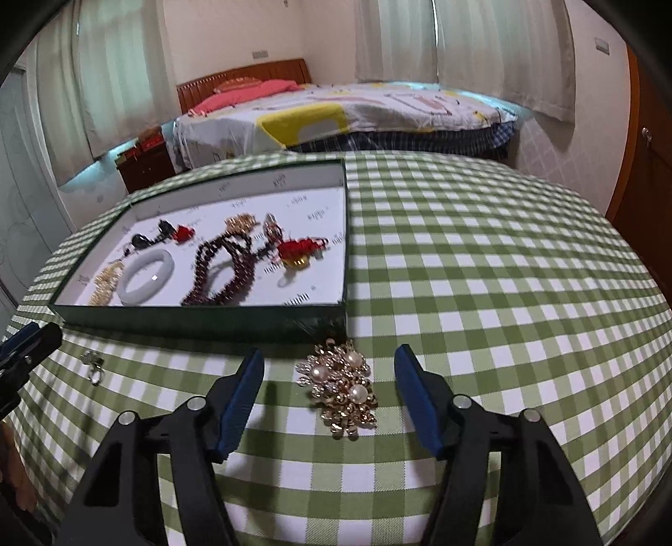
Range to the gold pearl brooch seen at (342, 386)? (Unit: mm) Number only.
113
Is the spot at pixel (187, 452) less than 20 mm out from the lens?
Nope
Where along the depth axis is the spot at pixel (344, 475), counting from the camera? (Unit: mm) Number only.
94
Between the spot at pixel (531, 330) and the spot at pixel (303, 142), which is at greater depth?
spot at pixel (303, 142)
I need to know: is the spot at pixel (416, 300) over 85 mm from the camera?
Yep
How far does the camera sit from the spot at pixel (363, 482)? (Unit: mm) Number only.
90
